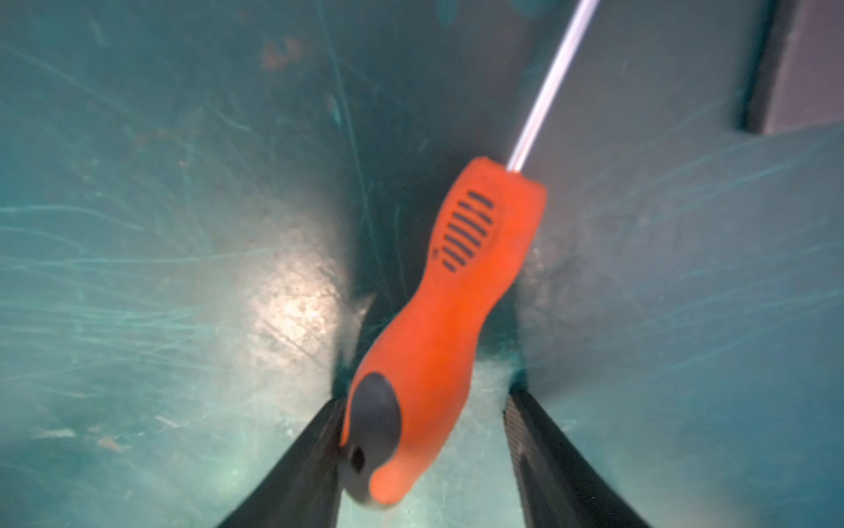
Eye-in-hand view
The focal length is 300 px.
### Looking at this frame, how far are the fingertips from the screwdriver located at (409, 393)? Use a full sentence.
The screwdriver located at (409, 393) sits 1.6 inches from the gripper's fingertips.

